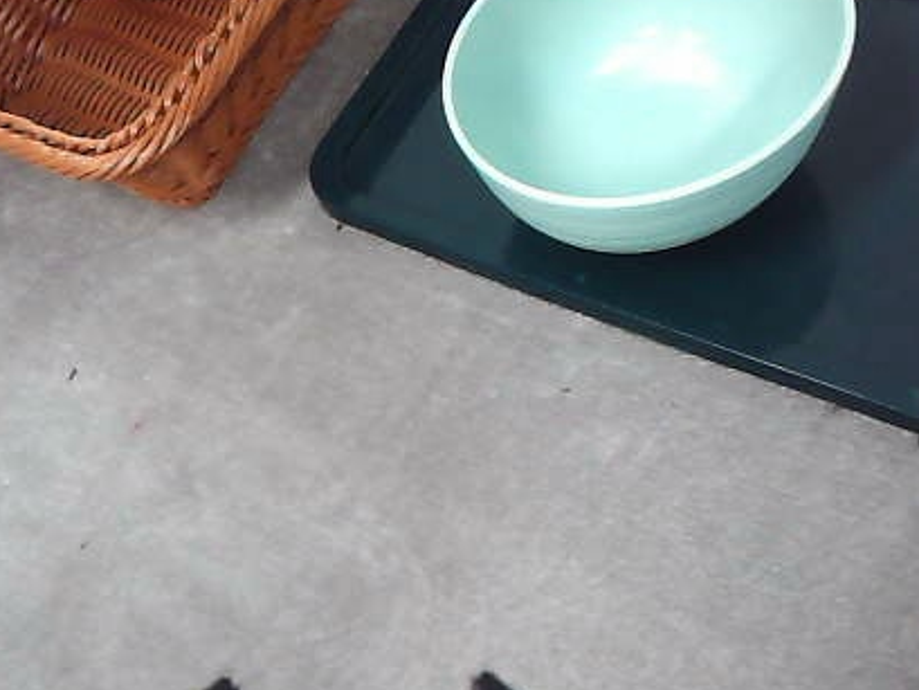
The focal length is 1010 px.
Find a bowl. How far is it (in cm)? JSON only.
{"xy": [648, 77], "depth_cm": 36.0}
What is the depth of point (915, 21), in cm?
34.7
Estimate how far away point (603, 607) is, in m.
0.300
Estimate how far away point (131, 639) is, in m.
0.348
